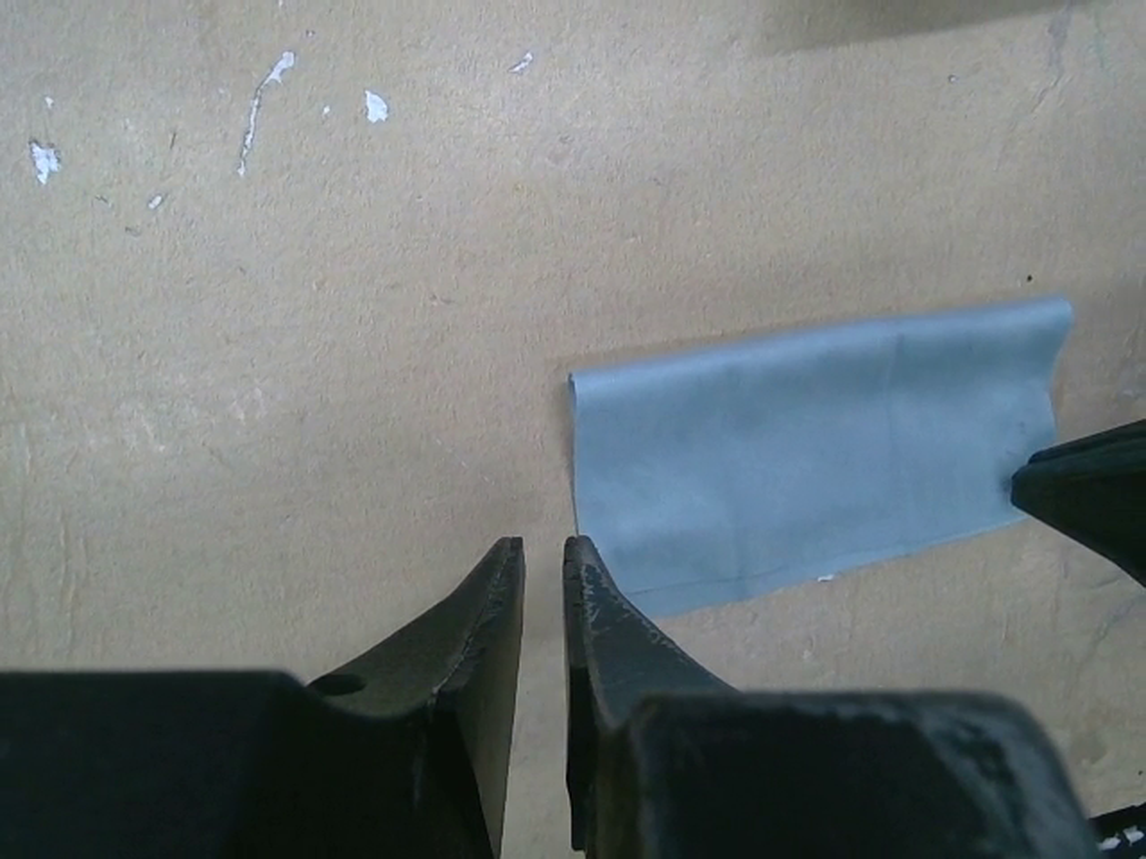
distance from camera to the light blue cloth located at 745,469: 18.4 cm
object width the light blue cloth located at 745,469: 6.6 cm
